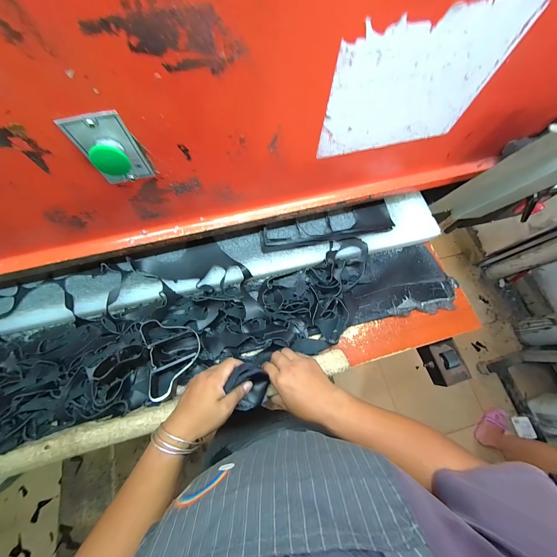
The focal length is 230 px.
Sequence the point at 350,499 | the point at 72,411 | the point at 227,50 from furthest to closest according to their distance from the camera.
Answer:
the point at 72,411, the point at 227,50, the point at 350,499

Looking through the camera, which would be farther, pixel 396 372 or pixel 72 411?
pixel 396 372

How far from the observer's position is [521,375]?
1423 millimetres

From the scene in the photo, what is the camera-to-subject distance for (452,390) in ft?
4.61

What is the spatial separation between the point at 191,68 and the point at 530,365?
2138mm

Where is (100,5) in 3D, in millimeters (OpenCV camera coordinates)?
(-135, -207, 177)

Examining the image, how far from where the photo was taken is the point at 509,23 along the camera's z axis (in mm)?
271

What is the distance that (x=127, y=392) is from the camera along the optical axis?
0.40m

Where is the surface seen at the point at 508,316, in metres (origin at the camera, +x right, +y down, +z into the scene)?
(1.538, 0.258, 1.566)

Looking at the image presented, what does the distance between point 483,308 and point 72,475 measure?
2.48 meters

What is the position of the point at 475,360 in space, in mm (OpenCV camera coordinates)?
(1219, 510, 1447)

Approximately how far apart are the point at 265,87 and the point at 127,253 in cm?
36.7

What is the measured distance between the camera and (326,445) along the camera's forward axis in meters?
0.26

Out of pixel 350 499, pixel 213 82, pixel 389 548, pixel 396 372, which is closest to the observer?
pixel 389 548

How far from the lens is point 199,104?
0.866ft

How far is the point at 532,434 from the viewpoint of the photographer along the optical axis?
1251 mm

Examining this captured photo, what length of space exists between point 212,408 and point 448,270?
1891mm

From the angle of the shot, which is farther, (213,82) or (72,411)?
(72,411)

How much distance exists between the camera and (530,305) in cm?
154.8

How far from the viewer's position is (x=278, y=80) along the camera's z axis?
260 mm

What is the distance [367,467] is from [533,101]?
0.63 metres

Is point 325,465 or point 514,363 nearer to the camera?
point 325,465

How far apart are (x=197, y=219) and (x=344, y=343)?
1.232ft
